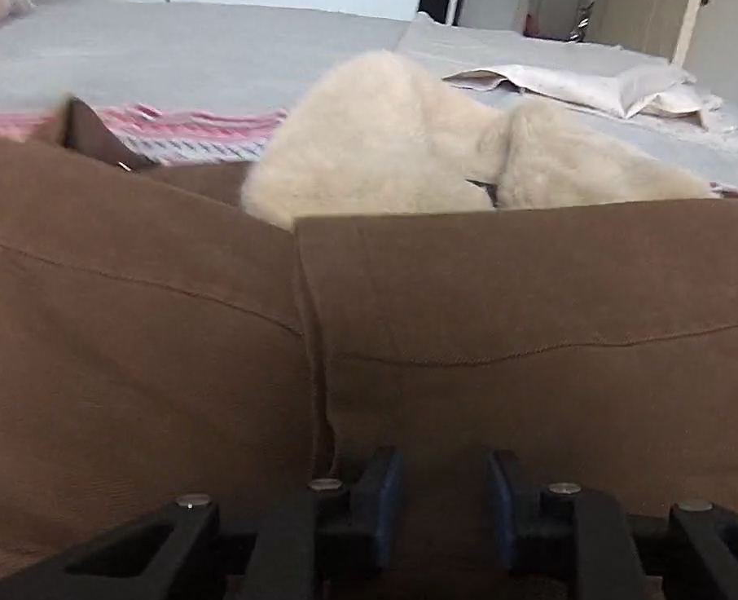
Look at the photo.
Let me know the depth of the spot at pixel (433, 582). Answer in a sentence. Seen from the camera, the spot at pixel (433, 582) lies at a depth of 13.5 cm.
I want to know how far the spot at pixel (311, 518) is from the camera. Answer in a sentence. From where the picture was taken, the spot at pixel (311, 518) is about 9.4 cm away.
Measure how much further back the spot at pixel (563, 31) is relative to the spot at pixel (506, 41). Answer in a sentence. Along the optical axis, the spot at pixel (563, 31) is offset behind the spot at pixel (506, 41) by 262.9 cm.
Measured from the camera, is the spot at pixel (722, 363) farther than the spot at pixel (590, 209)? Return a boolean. false
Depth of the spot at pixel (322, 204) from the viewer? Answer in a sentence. The camera sees the spot at pixel (322, 204) at a depth of 27.3 cm.
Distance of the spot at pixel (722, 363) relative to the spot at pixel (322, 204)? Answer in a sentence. In the real scene, the spot at pixel (322, 204) and the spot at pixel (722, 363) are separated by 18.2 cm, point to point.
